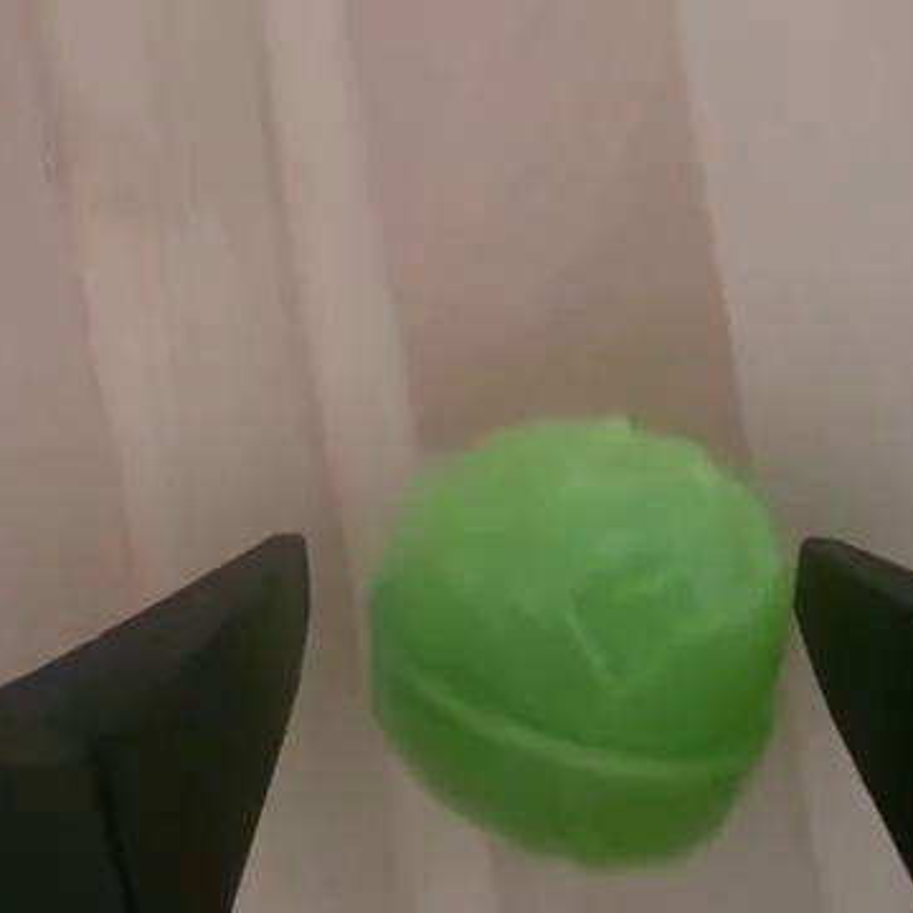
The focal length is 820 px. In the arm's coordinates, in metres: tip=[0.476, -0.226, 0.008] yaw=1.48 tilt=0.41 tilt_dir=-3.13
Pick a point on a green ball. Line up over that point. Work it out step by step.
Green ball: at (584, 582)
Going straight down, the gripper lands at: (540, 587)
Gap right in the picture ≈ 0.004 m
Gap up in the picture ≈ 0.003 m
Picture right, in the arm's axes = (cos(yaw), sin(yaw)) = (cos(1.48), sin(1.48)) = (0.091, 0.996)
Picture up, in the arm's axes = (-sin(yaw), cos(yaw)) = (-0.996, 0.091)
Move = gap right × picture right + gap up × picture up = 0.004 × (0.091, 0.996) + 0.003 × (-0.996, 0.091) = (-0.003, 0.004) m
New position = tip + move = (0.476, -0.226) + (-0.003, 0.004) = (0.473, -0.222) m
Length of the move = √((-0.003)² + 0.004²) = 0.005 m
Lined up already (within 0.02 m)? 0.005 < 0.02, so yes
